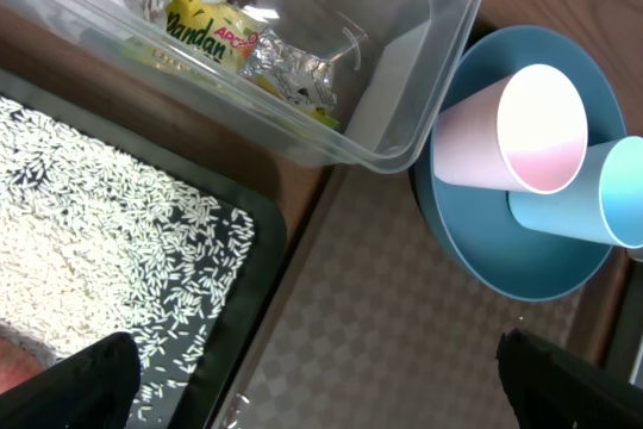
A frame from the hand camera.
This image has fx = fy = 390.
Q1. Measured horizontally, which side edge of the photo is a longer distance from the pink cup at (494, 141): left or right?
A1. Left.

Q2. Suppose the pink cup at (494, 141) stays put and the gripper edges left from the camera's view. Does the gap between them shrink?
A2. No.

